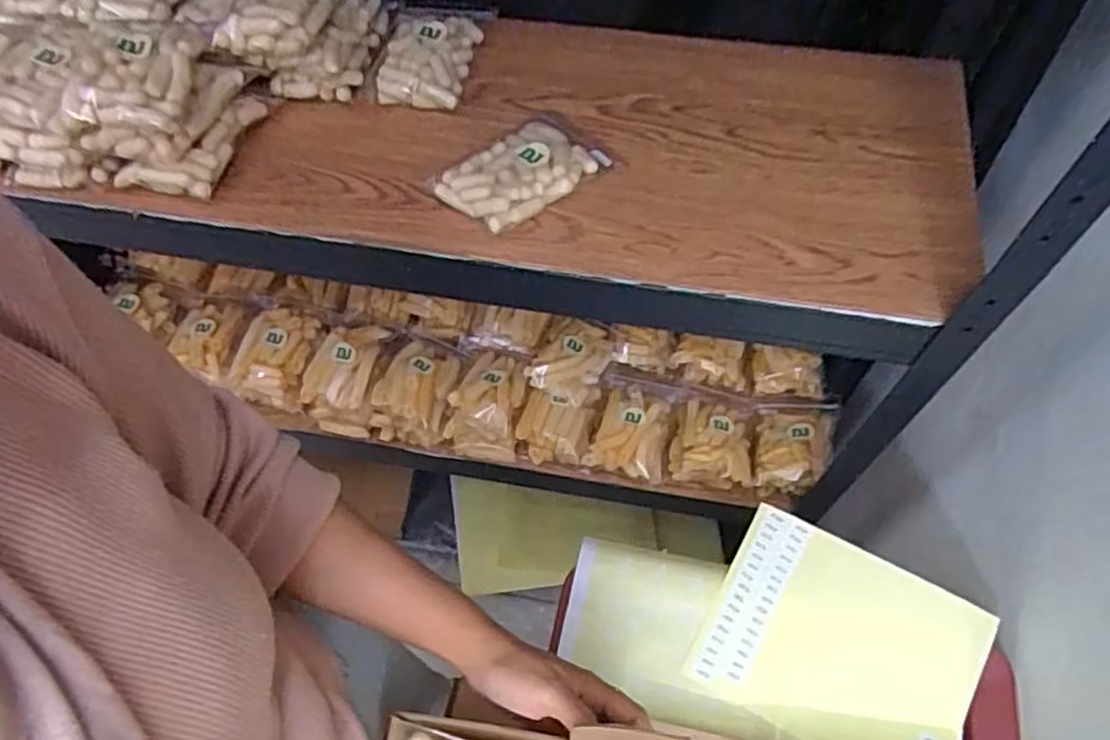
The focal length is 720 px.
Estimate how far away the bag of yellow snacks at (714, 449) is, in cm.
85.3
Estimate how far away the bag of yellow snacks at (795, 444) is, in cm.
83.6
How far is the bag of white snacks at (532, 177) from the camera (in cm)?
58.2
